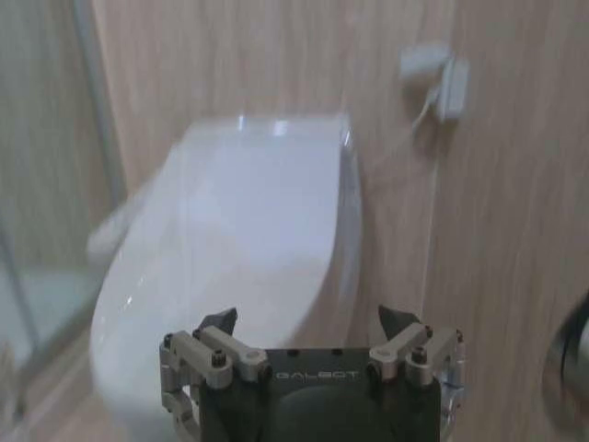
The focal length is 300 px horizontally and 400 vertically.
Point (x=133, y=268) lies at roughly four hundred thirty-two millimetres from the camera.
A straight line from point (x=133, y=268) to point (x=120, y=269) would be twenty-seven millimetres long.
Relative to the camera, point (x=331, y=280) sits at a depth of four hundred seventeen millimetres.
Looking at point (x=274, y=232) and point (x=135, y=411), what sits nearer the lens is point (x=135, y=411).
The camera sees point (x=120, y=269) at a depth of four hundred forty-one millimetres.
Point (x=280, y=288) sits three hundred eighty-two millimetres from the camera.
The camera sees point (x=261, y=262) at a depth of four hundred eleven millimetres.
Measured in 3D, the distance from point (x=135, y=411) to point (x=261, y=262) is one hundred ninety-one millimetres.
